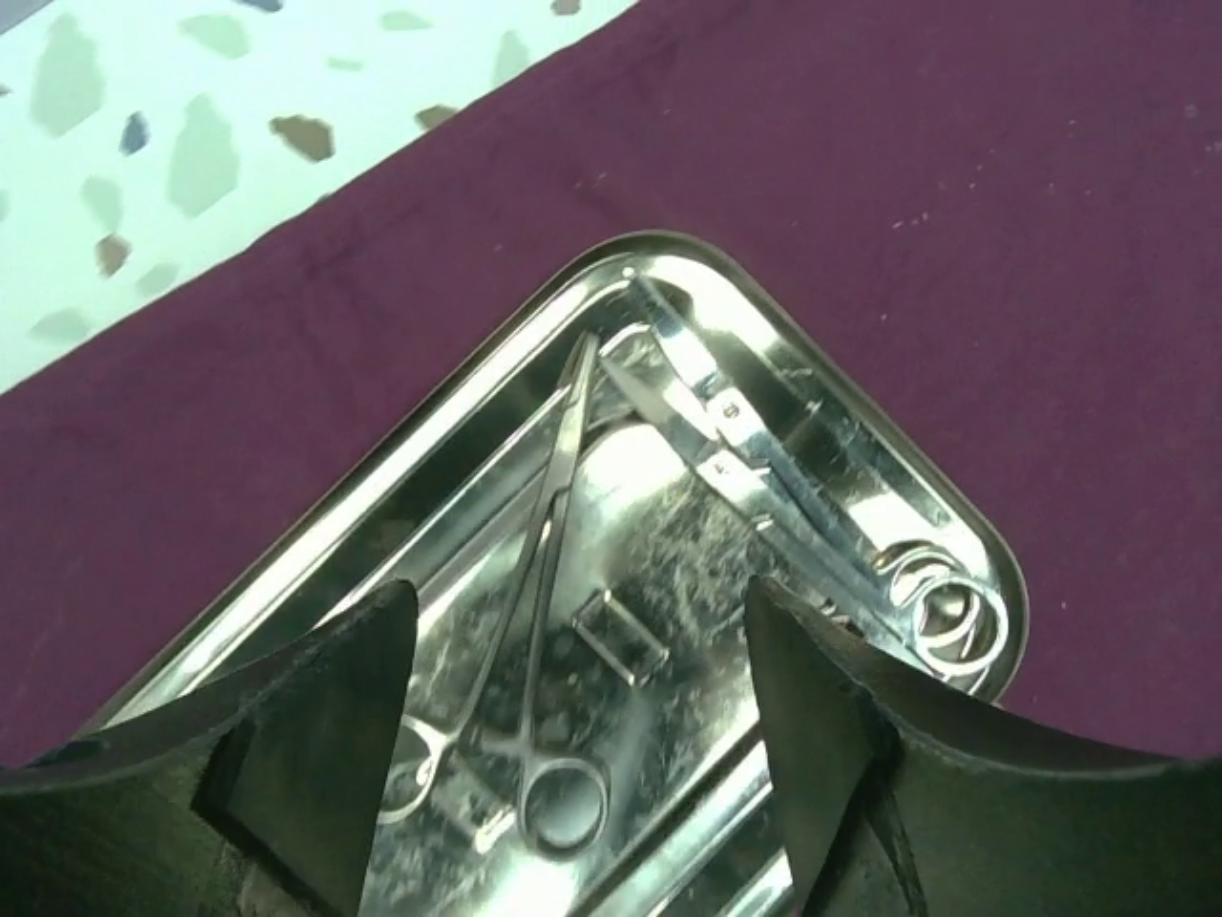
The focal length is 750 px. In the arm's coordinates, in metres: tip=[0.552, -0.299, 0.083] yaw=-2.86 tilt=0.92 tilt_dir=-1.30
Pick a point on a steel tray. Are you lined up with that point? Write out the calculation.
Steel tray: pixel (659, 547)
Going straight down, the gripper lands at: (590, 569)
Error right in the picture ≈ 0.019 m
Error up in the picture ≈ 0.006 m
Picture right, in the arm's axes = (cos(yaw), sin(yaw)) = (cos(-2.86), sin(-2.86)) = (-0.961, -0.278)
Picture up, in the arm's axes = (-sin(yaw), cos(yaw)) = (0.278, -0.961)
Move = error right × picture right + error up × picture up = 0.019 × (-0.961, -0.278) + 0.006 × (0.278, -0.961) = (-0.017, -0.011) m
New position = tip + move = (0.552, -0.299) + (-0.017, -0.011) = (0.535, -0.310) m
Length of the move = √((-0.017)² + (-0.011)²) = 0.02025 m
Lined up (within 0.02 m)? 0.02025 ≥ 0.02, so no
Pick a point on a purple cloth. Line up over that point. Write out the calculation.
Purple cloth: pixel (955, 190)
Going straight down, the gripper lands at: (590, 569)
Error right in the picture ≈ 0.108 m
Error up in the picture ≈ 0.110 m
Picture right, in the arm's axes = (cos(yaw), sin(yaw)) = (cos(-2.86), sin(-2.86)) = (-0.961, -0.278)
Picture up, in the arm's axes = (-sin(yaw), cos(yaw)) = (0.278, -0.961)
Move = error right × picture right + error up × picture up = 0.108 × (-0.961, -0.278) + 0.110 × (0.278, -0.961) = (-0.073, -0.136) m
New position = tip + move = (0.552, -0.299) + (-0.073, -0.136) = (0.479, -0.435) m
Length of the move = √((-0.073)² + (-0.136)²) = 0.154 m
Lined up before the move (within 0.02 m)? 0.154 ≥ 0.02, so no
